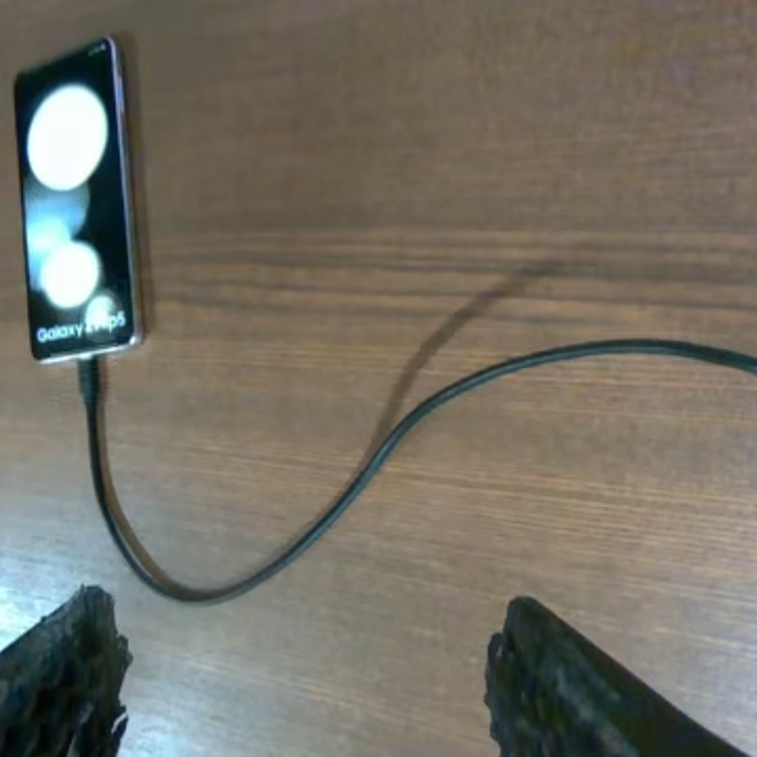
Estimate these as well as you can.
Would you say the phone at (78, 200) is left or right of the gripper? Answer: left
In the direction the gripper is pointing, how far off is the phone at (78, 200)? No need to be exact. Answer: 30 cm
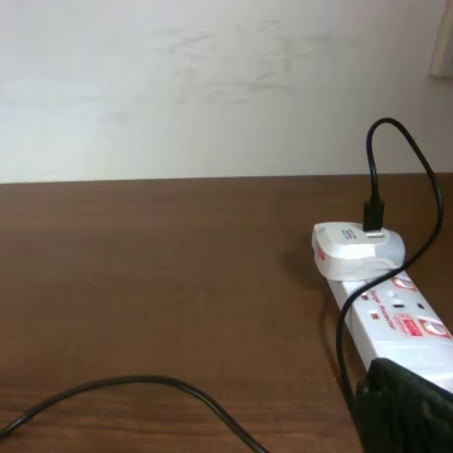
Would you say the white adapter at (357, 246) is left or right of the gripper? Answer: right
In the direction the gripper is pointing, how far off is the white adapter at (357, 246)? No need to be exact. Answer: 23 cm
